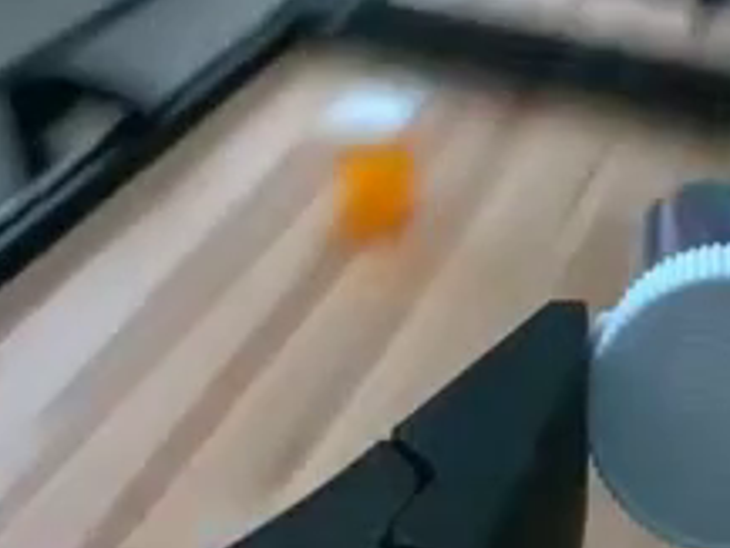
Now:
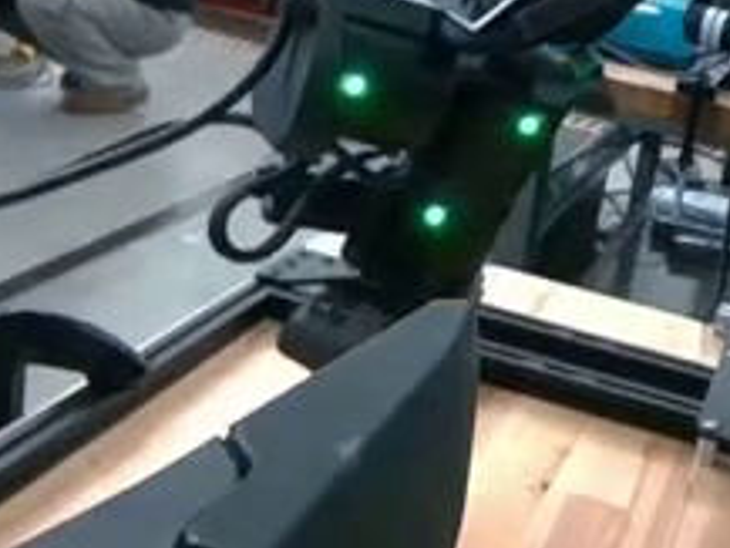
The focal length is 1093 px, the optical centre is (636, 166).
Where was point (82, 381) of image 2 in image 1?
[111, 128]
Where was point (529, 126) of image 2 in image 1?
moved
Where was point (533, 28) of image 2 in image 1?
moved
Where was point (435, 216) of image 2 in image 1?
moved
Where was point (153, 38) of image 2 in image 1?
out of view
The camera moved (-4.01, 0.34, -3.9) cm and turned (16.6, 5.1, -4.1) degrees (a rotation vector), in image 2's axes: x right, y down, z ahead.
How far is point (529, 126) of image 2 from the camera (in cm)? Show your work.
In image 1: it moved, so can't triangulate
Depth ~ 48.9 cm
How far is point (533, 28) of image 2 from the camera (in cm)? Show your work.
In image 1: it moved, so can't triangulate
Depth ~ 48.0 cm
